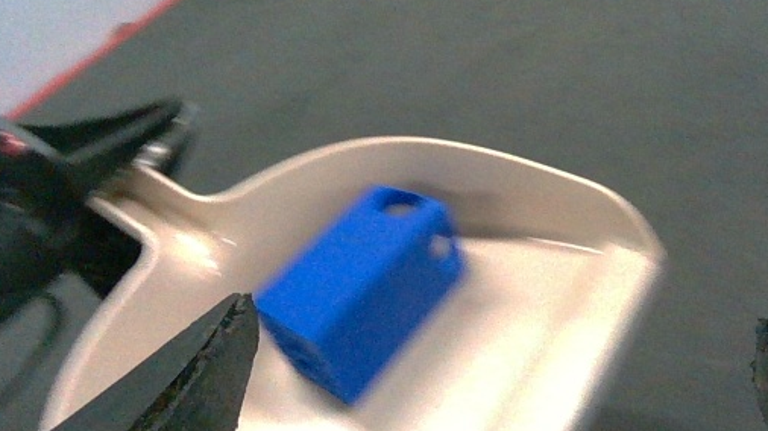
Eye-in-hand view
The estimated depth of the tray at (544, 310) from the camera is 25.3 centimetres.
To line up with the tray at (544, 310), the gripper must shift right.
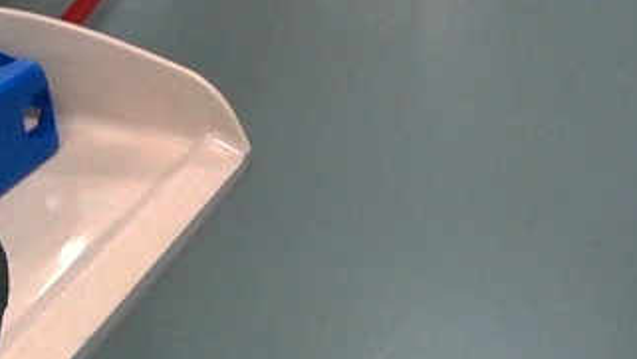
The estimated depth of the tray at (137, 82) from the camera is 33.6 centimetres.
To line up with the tray at (137, 82), the gripper must shift left.
